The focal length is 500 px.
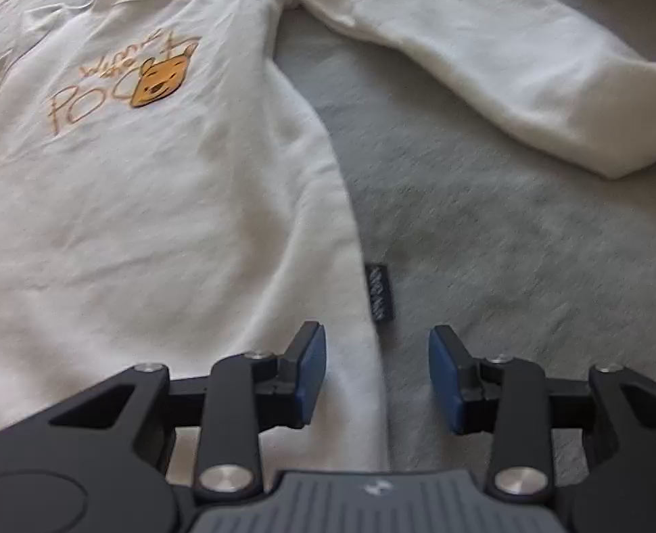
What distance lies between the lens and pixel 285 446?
0.150 m

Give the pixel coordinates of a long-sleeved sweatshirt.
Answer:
(114, 197)

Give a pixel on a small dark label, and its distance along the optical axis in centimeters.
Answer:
(381, 292), 18.9 centimeters

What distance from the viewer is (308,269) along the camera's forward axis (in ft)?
0.638

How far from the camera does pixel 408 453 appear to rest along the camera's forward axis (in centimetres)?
15.0

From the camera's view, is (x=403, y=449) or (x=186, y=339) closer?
(x=403, y=449)

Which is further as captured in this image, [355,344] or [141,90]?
[141,90]

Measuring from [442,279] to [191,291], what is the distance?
0.106 meters

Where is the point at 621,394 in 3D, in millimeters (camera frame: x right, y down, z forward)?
(50, 23, 74)

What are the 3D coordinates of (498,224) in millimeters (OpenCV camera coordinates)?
(67, -16, 189)

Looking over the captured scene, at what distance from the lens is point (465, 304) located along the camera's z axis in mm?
178

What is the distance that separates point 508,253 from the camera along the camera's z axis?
0.595 feet

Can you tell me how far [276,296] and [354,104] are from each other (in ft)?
0.384

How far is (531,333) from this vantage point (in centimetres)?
16.4

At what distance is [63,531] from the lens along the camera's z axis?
4.8cm

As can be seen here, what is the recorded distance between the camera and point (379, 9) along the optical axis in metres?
0.258

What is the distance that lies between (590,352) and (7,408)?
0.261 metres

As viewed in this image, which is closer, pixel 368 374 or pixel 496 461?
pixel 496 461

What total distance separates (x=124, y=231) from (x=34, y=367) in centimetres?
8.6
